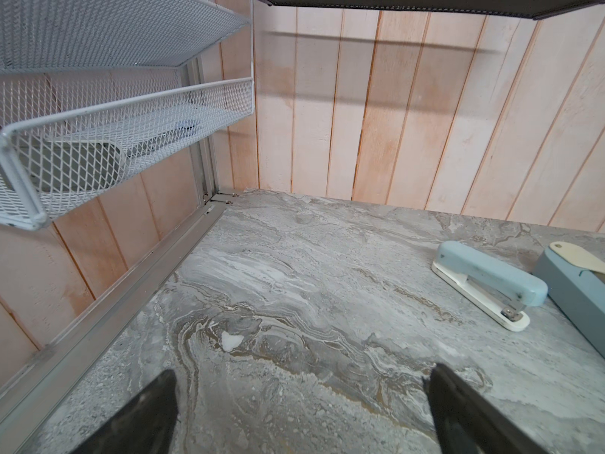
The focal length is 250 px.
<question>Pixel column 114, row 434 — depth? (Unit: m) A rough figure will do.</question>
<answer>0.06</answer>
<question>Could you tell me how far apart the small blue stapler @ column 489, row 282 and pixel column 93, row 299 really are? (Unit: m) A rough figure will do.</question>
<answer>0.43</answer>
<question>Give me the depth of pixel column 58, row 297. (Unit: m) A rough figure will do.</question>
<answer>0.25</answer>
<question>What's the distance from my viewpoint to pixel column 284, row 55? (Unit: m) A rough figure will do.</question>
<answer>0.40</answer>
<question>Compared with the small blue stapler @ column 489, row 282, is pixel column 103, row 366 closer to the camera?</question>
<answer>yes</answer>
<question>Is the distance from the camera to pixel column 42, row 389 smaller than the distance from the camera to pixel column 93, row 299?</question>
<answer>yes</answer>
